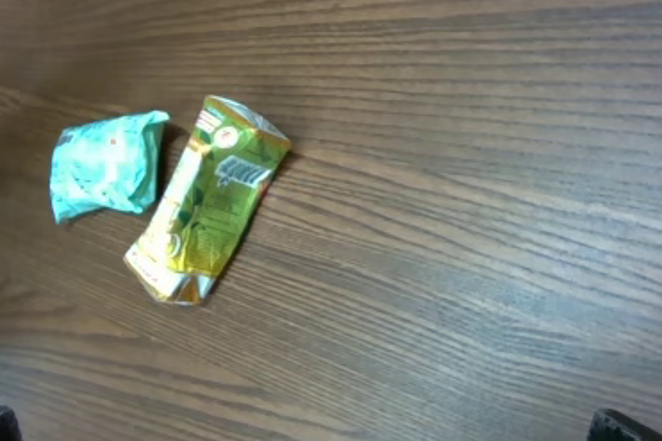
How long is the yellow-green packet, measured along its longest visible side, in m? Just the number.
0.134

